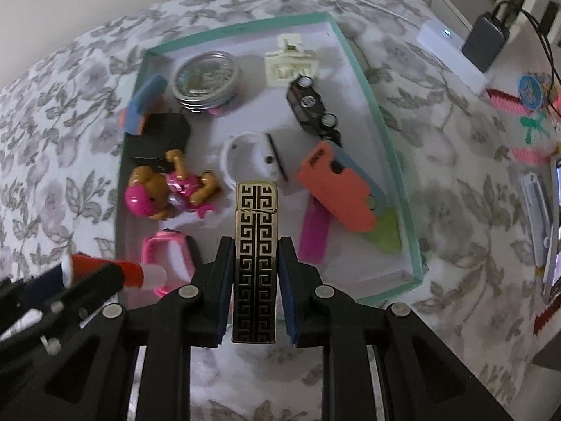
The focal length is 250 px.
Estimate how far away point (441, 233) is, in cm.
17.0
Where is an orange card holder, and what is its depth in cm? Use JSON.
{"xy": [339, 194], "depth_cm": 16.7}
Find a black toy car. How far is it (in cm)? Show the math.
Position in the image: (314, 108)
Edge pixels: (298, 123), (325, 106)
Size in pixels = √((325 − 298)² + (123 − 106)²) = 32 px
True size ≈ 2.6 cm
Depth = focal length × true size ÷ size in pixels = 250 × 2.6 ÷ 32 = 20.3 cm
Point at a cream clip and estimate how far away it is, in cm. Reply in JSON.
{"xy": [289, 65], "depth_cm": 22.1}
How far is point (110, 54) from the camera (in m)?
0.34
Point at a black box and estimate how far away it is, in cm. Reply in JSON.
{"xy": [162, 135], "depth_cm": 21.2}
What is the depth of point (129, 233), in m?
0.20
